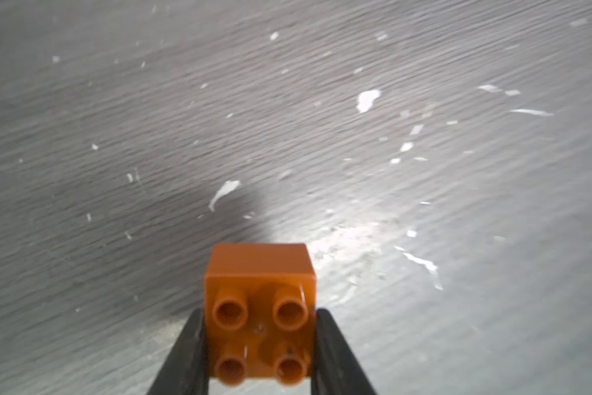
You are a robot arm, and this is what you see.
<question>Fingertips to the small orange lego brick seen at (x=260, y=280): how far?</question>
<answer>1.1 inches</answer>
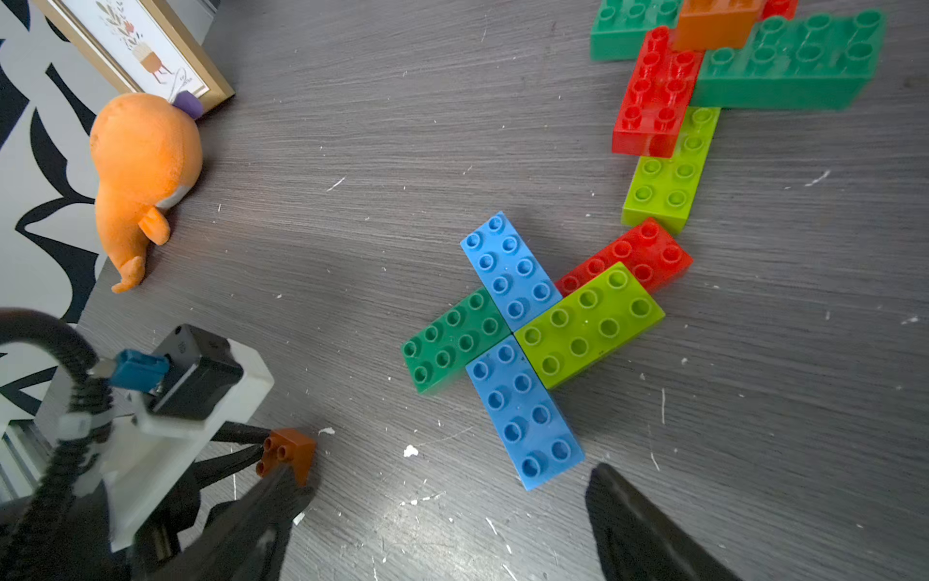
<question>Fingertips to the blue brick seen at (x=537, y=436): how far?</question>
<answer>3.0 inches</answer>
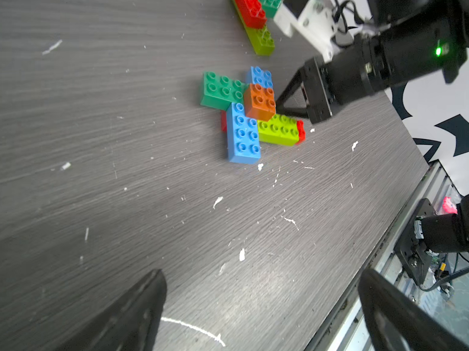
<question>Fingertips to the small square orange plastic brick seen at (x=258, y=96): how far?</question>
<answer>8.2 inches</answer>
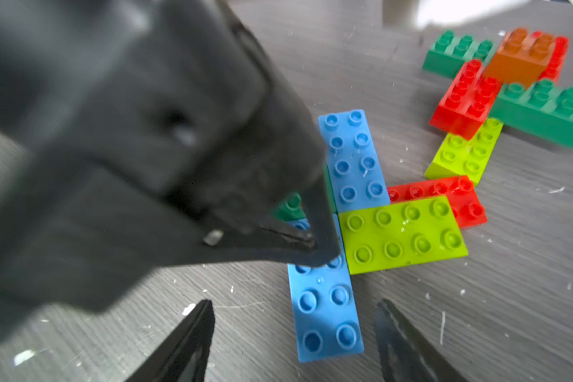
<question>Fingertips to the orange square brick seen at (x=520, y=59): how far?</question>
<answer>8.6 inches</answer>
